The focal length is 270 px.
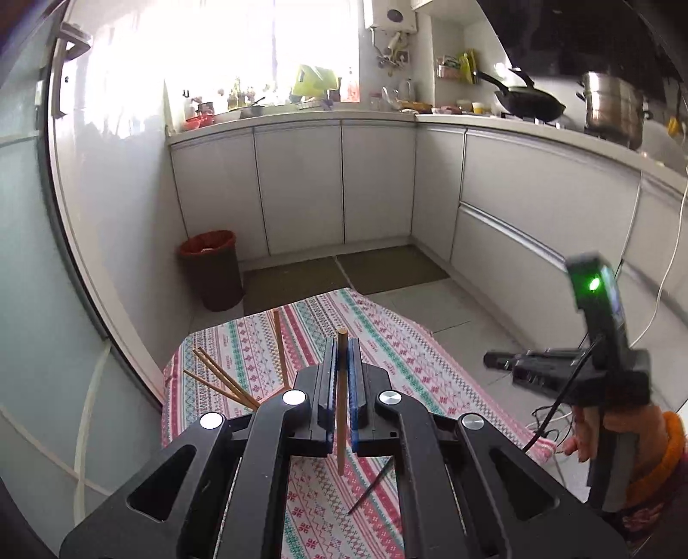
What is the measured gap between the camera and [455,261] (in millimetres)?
1134

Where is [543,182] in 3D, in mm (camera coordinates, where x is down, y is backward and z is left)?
(-295, -581, -593)

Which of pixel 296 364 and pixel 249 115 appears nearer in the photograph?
pixel 296 364

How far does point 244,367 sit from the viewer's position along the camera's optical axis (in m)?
0.504

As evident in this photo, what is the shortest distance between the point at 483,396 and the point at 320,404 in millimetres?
475

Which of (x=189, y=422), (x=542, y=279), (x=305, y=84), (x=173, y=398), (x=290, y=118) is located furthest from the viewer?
(x=305, y=84)

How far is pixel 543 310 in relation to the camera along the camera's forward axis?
67.7cm

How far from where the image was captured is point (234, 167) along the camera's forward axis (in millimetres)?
1020

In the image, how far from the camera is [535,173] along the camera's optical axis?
1.976 feet

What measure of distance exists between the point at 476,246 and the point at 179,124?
4.706 ft

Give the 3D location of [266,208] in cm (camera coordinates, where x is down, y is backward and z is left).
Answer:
(-33.8, -116.6, 36.4)

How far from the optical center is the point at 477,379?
73.2 cm

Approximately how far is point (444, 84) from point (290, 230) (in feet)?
4.315

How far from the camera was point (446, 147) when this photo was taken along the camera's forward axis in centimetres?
98.4

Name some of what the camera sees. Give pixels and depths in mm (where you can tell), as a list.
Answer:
- round wooden chopstick (341, 399)
- table (413, 357): 523 mm

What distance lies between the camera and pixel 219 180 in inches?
40.45

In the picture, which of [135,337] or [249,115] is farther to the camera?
[249,115]

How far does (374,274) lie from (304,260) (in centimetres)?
37.7
